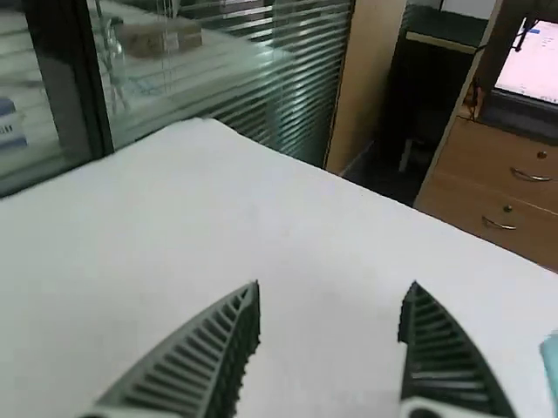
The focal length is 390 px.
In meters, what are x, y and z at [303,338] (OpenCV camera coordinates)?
(0.023, 0.118, 0.359)

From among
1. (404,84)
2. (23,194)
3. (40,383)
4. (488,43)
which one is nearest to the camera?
(40,383)

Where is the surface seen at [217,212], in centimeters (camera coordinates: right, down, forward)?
(-7.4, 0.6, 47.5)

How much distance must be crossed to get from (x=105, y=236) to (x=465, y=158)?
3.799ft

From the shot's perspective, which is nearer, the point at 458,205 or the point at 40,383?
the point at 40,383

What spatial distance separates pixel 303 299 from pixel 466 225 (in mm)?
1176

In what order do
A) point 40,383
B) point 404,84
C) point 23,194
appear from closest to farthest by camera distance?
1. point 40,383
2. point 23,194
3. point 404,84

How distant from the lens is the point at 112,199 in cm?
48.5

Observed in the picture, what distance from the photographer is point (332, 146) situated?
4.459 ft

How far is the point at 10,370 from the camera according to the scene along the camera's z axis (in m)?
0.320

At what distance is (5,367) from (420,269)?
0.395m

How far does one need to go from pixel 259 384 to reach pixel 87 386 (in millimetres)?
137

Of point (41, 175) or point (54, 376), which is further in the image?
point (41, 175)

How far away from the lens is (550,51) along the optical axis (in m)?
1.047

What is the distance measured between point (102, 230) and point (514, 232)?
1.300 meters

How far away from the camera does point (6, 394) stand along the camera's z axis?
0.306 meters

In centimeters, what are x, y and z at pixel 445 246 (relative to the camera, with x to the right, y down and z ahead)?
(19.1, 4.4, 45.1)

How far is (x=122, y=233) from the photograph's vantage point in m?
0.444

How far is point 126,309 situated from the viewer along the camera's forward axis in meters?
0.371

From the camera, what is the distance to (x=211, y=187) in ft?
1.674

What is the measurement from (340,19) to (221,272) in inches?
35.05

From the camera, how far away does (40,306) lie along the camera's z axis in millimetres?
367
